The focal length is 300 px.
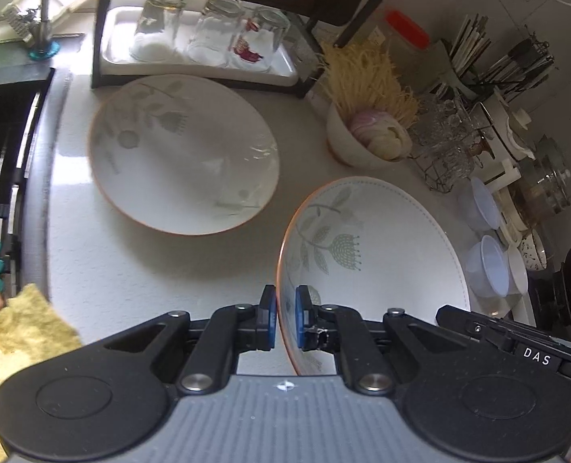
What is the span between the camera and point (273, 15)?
1.073 ft

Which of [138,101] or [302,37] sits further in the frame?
[302,37]

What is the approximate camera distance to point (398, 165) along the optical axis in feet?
1.568

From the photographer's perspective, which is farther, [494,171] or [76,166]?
[494,171]

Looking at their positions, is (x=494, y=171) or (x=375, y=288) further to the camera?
(x=494, y=171)

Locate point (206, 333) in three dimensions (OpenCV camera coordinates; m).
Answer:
(-0.023, 0.030, 0.082)

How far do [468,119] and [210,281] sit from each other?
46.1 centimetres

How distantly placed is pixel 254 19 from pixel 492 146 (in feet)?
1.827

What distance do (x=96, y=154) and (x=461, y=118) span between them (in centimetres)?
50.2

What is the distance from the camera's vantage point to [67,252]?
20.0 centimetres

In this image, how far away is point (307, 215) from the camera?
18.6cm

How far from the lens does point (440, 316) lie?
0.699 feet

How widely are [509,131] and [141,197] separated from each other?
68.3 cm

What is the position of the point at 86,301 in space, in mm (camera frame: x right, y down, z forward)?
(-154, 56, 195)

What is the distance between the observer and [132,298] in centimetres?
21.5

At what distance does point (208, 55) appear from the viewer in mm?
343

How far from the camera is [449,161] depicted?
450mm

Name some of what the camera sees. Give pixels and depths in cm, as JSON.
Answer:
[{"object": "leaf-patterned bowl", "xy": [372, 243], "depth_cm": 22.3}]
